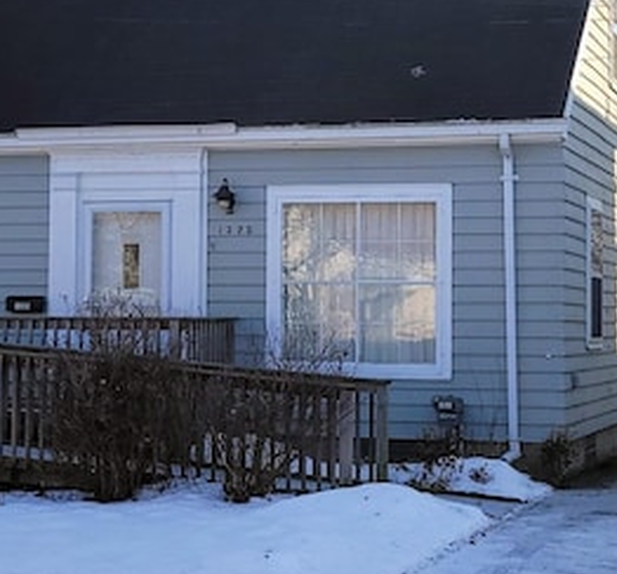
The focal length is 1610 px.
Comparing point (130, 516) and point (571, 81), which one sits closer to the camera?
point (130, 516)

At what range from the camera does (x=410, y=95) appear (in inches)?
609

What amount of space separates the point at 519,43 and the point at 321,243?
9.11 feet

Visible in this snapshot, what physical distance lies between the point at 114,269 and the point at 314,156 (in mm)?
2365

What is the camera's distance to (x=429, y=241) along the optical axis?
50.8 feet

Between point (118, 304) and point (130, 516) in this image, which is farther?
point (118, 304)

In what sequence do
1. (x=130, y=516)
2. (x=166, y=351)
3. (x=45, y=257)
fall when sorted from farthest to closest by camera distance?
1. (x=45, y=257)
2. (x=166, y=351)
3. (x=130, y=516)

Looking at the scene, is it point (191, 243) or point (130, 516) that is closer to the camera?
point (130, 516)

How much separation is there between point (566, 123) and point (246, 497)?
5.14 meters

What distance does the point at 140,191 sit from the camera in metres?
16.0

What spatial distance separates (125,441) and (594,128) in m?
7.49

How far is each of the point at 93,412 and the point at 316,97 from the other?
5.01 meters

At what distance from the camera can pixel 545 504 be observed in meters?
13.5

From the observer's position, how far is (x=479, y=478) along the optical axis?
14.1 m

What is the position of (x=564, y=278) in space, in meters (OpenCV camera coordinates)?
(2.36, -0.09, 15.37)

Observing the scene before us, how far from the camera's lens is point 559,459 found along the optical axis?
15230mm

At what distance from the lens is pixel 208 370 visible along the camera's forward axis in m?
11.9

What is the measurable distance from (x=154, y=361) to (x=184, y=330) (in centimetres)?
253

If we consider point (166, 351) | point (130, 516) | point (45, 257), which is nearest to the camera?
point (130, 516)

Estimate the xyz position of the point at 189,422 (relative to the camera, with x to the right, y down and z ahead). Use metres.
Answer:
(-0.89, 1.01, 12.05)

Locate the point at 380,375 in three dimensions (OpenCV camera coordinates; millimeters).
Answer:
(667, 828, 15461)

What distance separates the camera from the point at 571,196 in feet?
51.6

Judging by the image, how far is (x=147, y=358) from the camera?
11942 mm
